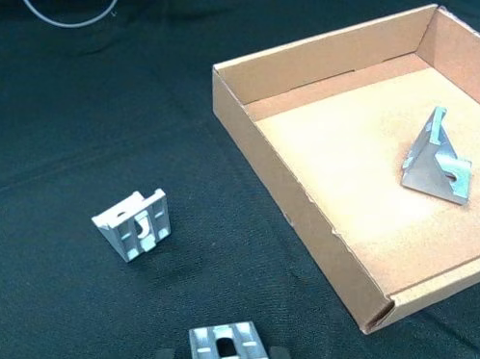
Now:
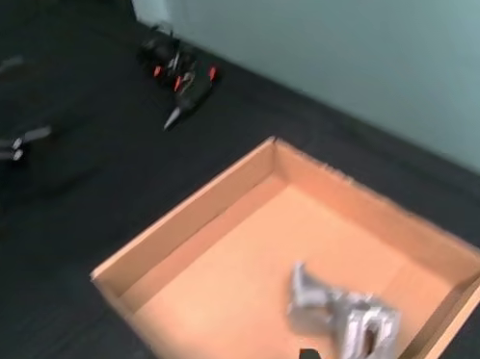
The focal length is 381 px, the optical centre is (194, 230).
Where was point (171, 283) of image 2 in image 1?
[282, 114]
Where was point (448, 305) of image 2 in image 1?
out of view
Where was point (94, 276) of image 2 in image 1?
[218, 68]
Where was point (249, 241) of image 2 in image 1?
[374, 101]
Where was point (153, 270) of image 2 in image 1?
[267, 100]
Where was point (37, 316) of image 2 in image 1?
[142, 106]
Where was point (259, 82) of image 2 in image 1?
out of view
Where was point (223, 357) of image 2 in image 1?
[321, 185]
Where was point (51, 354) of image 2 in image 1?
[149, 138]
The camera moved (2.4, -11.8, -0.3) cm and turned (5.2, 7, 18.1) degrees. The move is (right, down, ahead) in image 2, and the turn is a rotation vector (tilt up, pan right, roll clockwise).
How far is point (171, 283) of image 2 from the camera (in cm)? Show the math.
Same point in image 1: (282, 114)
Lens distortion: small
Without the rotation = (282, 114) rotated by (-5.2, -7, -18.1) degrees = (200, 138)
Parallax in y = 138 - 283 = -145 px
Pixels from centre = 138 - 230 = -92 px
Depth = (focal length × move down - pixels from centre × move ahead) / parallax = (381 × (-11.8) - (-92) × (-0.3)) / (-145) = (-4495.8 - 27.6) / (-145) = -4523.4 / (-145) = 31.2 cm
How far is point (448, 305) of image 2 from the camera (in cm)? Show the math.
Same point in image 1: out of view, so can't triangulate
Depth by eye ≈ 27.7 cm
